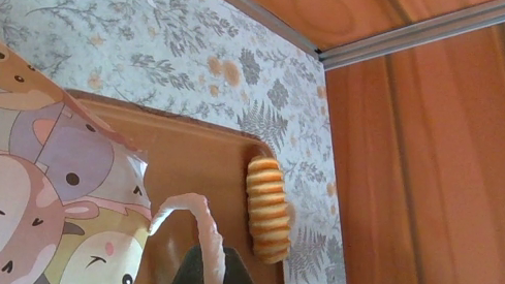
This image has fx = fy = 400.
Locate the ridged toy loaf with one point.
(270, 210)
